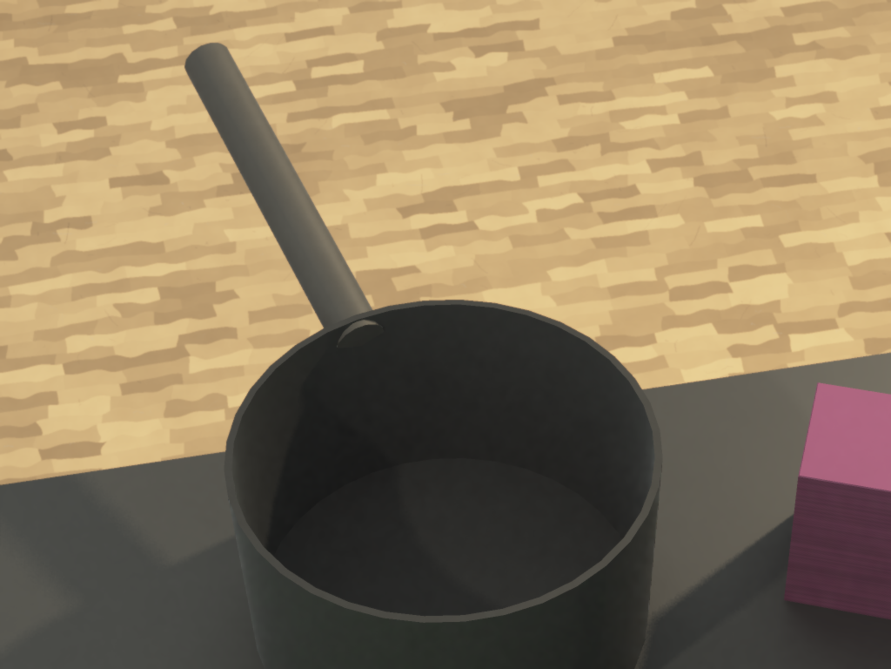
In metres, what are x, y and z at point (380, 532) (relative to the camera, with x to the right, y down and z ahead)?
(-0.028, 0.085, 0.959)

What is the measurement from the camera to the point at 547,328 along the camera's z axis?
920 mm

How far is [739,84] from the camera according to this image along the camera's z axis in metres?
2.491

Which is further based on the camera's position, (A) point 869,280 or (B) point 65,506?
(A) point 869,280

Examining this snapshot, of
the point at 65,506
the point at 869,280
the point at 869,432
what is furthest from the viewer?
the point at 869,280

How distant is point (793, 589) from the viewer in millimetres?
924

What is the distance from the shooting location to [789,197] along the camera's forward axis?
2351 millimetres

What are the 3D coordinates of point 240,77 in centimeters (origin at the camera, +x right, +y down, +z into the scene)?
(-9.2, -11.5, 100.4)

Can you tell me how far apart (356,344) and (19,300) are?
1402 mm

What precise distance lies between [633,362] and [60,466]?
0.559 meters

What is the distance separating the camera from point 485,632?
814 millimetres

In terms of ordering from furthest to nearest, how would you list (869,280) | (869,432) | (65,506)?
1. (869,280)
2. (65,506)
3. (869,432)

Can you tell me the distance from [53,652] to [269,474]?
0.378 ft

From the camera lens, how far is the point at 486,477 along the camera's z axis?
980 millimetres

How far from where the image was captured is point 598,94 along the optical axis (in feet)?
8.154

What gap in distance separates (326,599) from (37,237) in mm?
1587

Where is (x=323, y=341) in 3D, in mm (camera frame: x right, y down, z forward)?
(-50, 3, 919)

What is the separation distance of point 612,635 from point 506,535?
0.105 m

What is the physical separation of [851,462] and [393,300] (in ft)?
4.578

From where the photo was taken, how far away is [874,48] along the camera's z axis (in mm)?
2529

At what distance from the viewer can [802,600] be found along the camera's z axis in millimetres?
927

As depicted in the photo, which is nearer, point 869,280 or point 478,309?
point 478,309
